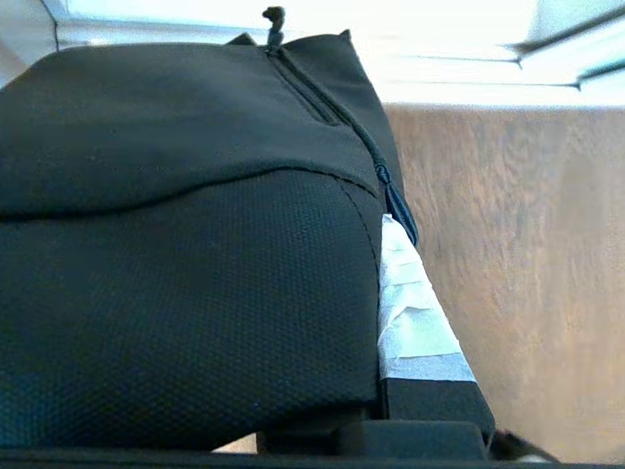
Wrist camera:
- what is distance of the surface at (x=555, y=399) to the camera
(in centimeters)
- 98.8 cm
- depth from camera for the surface at (x=575, y=105)
(in centimeters)
- 94.8 cm
- Estimate the distance from the camera to the surface at (x=395, y=21). (in centimeters)
- 70.3 cm
